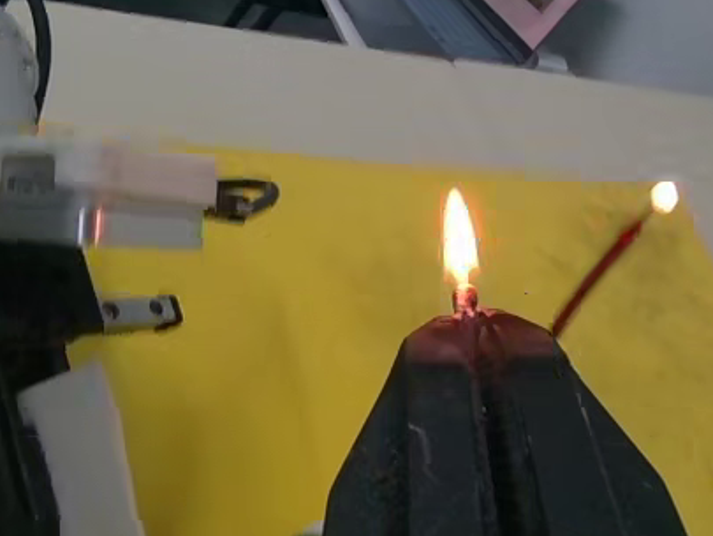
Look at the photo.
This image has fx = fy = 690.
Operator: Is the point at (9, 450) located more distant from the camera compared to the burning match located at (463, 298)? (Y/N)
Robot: Y.
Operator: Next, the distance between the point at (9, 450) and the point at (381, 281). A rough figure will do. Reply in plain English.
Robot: The actual distance between the point at (9, 450) and the point at (381, 281) is close to 22 centimetres.
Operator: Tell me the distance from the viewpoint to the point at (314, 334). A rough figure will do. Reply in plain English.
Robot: The point at (314, 334) lies at roughly 34 centimetres from the camera.
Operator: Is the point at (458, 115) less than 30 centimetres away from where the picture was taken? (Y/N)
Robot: N.
